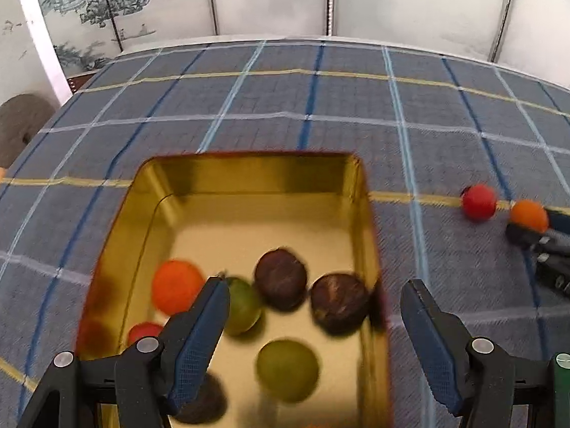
Suppose a person claims the dark wrinkled fruit at pixel 210,405 is farther from the lens than the small orange fruit at pixel 526,213. Is that person wrong or right?
[A] right
[B] wrong

B

In which direction, rightward or leftward from the camera, would a sideways sweep of the dark wrinkled fruit at pixel 210,405 bring it into contact with the small orange fruit at pixel 526,213?
[A] leftward
[B] rightward

B

In the horizontal range covered by the small orange fruit at pixel 526,213 and the dark wrinkled fruit at pixel 210,405, is the dark wrinkled fruit at pixel 210,405 at the left or right end?
[A] right
[B] left

B

With a depth crop keeping only points farther than some threshold, which of the small orange fruit at pixel 526,213 or the dark wrinkled fruit at pixel 210,405 could be kept while the other is removed?
[A] the small orange fruit
[B] the dark wrinkled fruit

A

